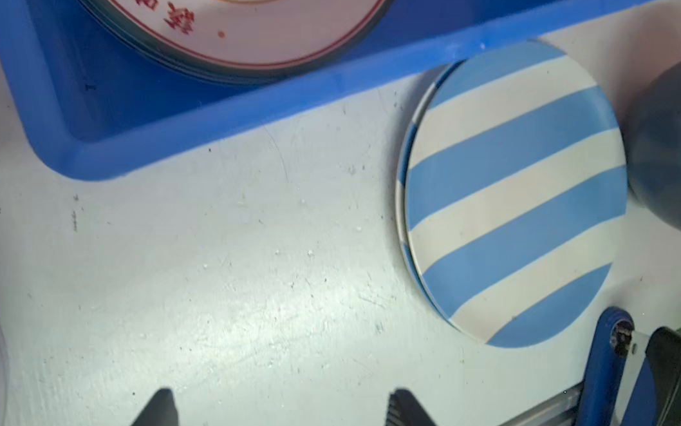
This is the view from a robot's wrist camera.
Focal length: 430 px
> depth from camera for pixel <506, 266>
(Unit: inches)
13.5 inches.
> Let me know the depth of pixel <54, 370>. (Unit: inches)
8.5 inches.
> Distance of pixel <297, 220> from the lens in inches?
10.6 inches.
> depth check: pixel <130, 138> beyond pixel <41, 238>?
No.
